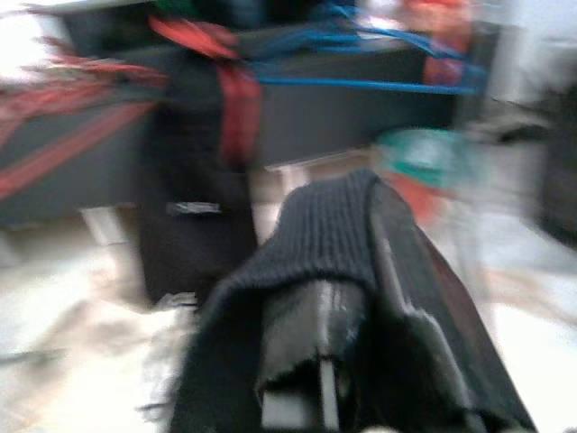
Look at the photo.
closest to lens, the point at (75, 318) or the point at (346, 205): the point at (346, 205)
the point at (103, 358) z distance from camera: 36.0 in
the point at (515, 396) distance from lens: 2.7 in
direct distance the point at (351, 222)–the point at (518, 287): 44.2 in
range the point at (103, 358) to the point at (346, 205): 40.8 in
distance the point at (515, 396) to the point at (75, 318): 46.0 in
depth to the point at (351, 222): 2.7 in
